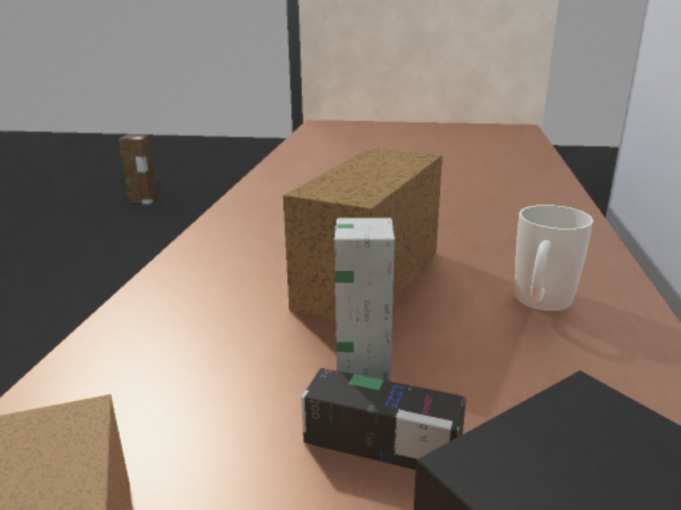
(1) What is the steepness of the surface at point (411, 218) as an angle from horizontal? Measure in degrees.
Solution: 90 deg.
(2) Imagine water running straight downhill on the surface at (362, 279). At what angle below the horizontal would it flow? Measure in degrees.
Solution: 90 deg.
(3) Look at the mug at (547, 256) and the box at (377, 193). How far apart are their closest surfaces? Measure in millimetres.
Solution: 107 mm.
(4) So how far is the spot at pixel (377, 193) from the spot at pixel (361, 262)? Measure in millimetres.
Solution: 169 mm.
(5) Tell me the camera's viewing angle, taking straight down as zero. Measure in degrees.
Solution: 66 deg.
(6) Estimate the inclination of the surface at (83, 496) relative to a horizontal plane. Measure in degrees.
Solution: 0 deg.
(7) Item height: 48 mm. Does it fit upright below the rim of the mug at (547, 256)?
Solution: Yes.
